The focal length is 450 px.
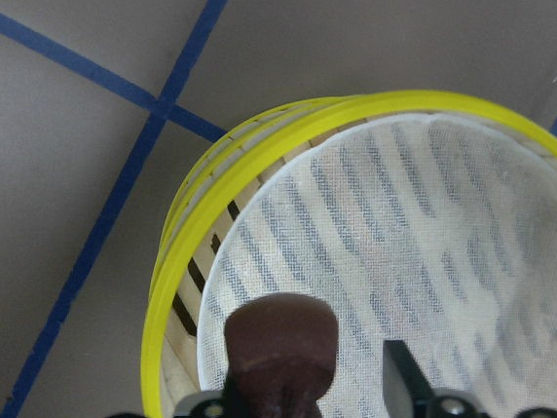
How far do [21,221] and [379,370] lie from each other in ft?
0.728

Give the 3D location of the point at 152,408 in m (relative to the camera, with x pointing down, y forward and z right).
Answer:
(0.080, 0.182, -0.050)

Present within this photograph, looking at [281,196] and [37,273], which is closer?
[281,196]

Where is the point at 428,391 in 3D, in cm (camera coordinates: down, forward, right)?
(4.9, 12.1, 4.0)

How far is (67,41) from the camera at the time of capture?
255 mm

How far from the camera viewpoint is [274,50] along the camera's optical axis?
0.274 m

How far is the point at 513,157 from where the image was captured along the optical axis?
0.685 feet

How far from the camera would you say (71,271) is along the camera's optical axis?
0.924 feet

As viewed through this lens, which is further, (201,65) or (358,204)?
(201,65)

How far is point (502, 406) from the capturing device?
0.811 feet

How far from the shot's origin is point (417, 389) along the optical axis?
123mm

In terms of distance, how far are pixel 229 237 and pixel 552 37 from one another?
265 millimetres

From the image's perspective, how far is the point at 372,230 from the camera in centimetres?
21.7

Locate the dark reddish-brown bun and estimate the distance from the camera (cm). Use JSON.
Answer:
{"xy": [281, 335], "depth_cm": 12.0}

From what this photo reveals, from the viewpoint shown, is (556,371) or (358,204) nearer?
(358,204)

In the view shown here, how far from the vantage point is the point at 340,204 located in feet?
0.693

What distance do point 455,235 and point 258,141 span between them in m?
0.114

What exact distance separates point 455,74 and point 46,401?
13.52 inches
